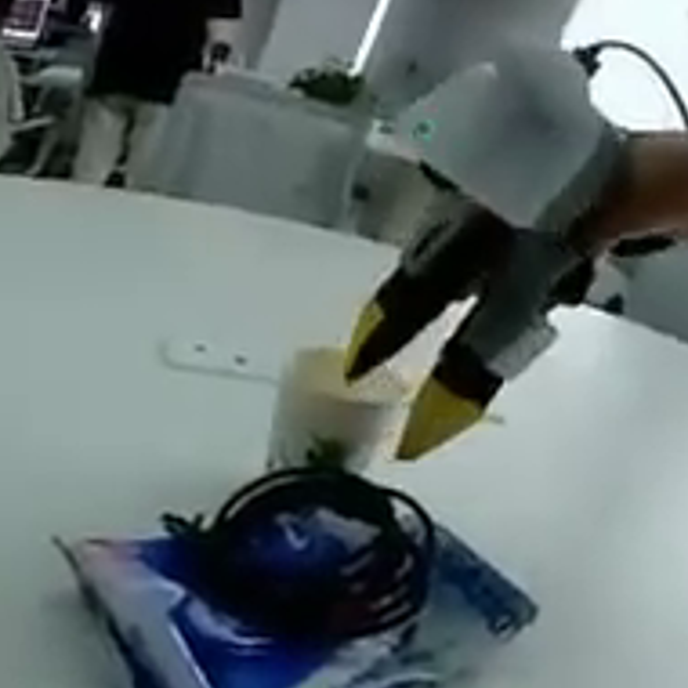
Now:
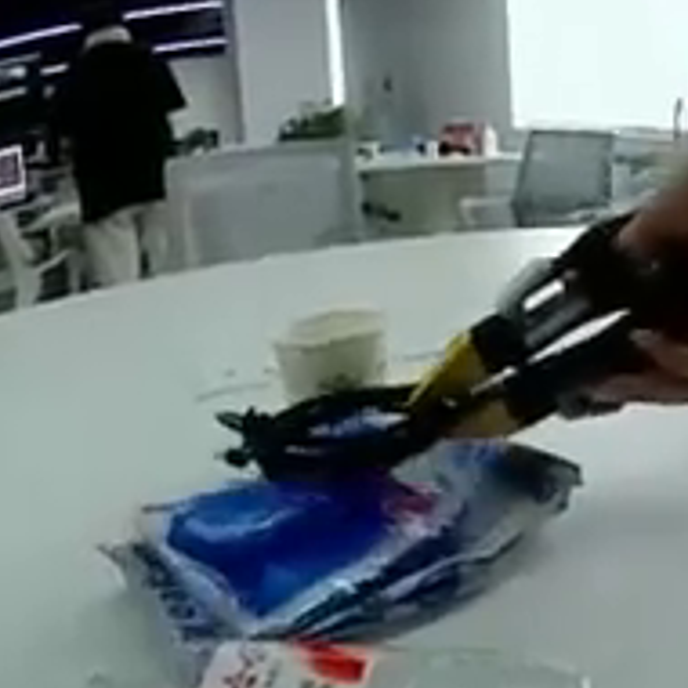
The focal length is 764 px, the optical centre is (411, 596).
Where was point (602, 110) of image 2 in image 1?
hidden
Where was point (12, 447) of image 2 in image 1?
out of view
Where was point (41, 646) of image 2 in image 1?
out of view
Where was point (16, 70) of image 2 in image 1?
out of view
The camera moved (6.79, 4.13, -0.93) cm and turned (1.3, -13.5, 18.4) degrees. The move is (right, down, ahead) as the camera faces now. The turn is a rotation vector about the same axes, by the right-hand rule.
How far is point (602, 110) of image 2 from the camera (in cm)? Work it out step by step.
Match in image 1: hidden, so can't triangulate
Depth by eye ~ 331.9 cm
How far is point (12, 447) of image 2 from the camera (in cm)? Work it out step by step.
Match in image 1: out of view, so can't triangulate
Depth by eye ~ 51.9 cm
